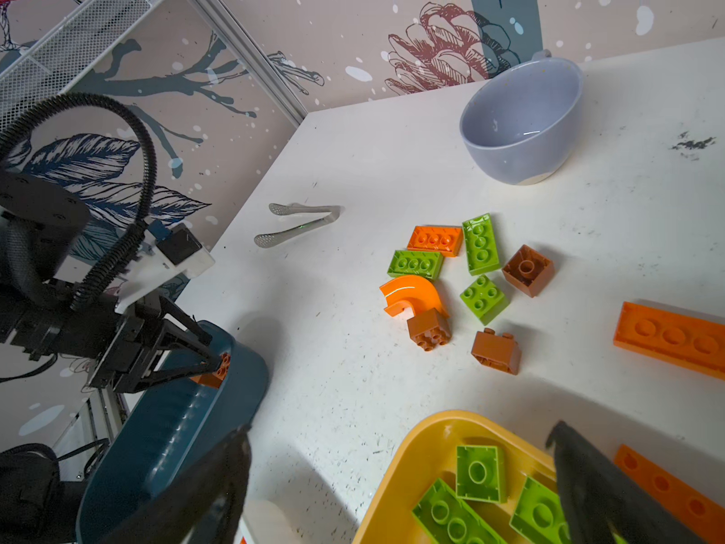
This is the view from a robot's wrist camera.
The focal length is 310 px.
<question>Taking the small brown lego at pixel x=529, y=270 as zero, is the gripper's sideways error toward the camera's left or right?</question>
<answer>left</answer>
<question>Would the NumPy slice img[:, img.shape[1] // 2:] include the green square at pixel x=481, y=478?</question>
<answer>yes</answer>
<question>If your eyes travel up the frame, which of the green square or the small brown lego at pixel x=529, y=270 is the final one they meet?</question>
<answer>the small brown lego</answer>
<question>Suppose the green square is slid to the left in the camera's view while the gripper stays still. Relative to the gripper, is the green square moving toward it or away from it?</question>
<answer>toward it</answer>
